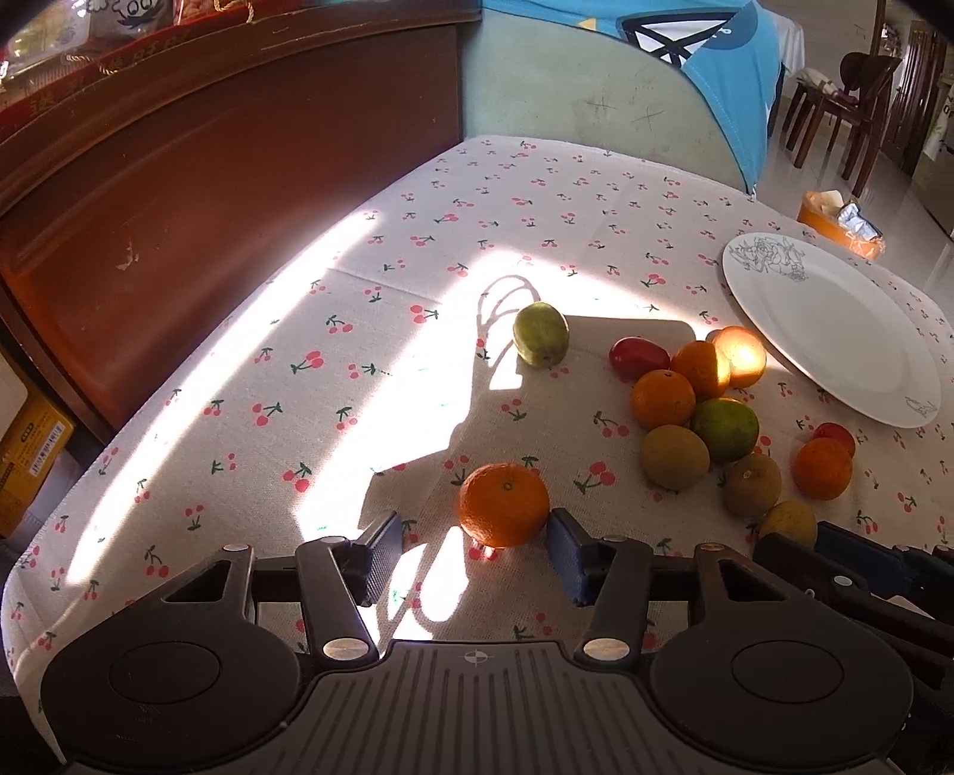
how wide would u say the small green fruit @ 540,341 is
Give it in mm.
About 28mm, judging by the image.
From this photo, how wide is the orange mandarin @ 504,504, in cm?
Probably around 3.3cm.
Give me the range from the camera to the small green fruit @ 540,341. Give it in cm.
Estimated at 21.0cm.
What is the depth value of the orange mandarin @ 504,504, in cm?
The depth is 15.2cm.
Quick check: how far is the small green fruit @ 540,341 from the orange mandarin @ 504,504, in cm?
Roughly 9.0cm in a straight line.
